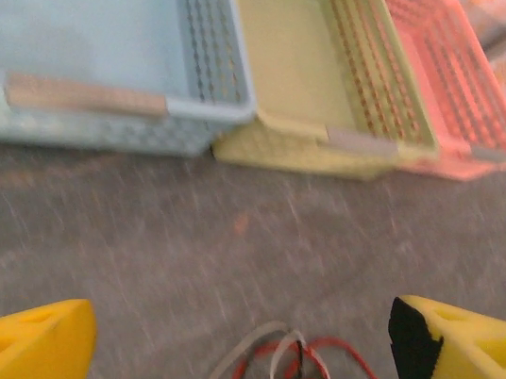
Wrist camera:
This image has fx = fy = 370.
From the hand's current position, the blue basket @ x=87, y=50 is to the left.
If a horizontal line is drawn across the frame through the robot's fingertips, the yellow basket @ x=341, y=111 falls above it.
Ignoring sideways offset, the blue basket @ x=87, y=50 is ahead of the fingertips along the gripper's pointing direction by 24 cm.
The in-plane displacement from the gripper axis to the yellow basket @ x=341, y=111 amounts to 12 cm right and 5 cm down.
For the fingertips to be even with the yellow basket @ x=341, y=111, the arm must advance 36 cm.
